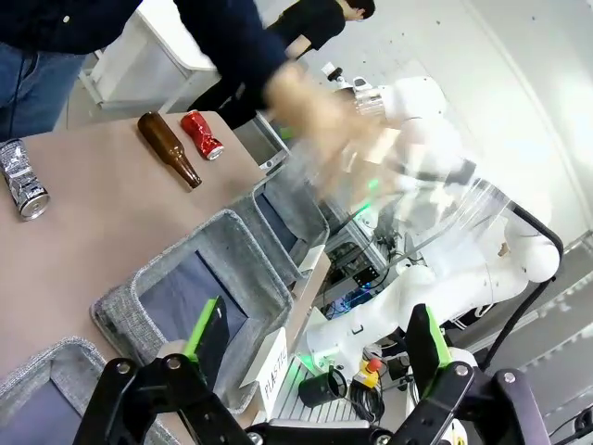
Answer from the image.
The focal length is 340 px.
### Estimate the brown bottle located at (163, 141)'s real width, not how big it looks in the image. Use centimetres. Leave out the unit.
5.5

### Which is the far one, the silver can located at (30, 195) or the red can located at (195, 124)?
red can

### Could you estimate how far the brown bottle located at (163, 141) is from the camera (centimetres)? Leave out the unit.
67.5

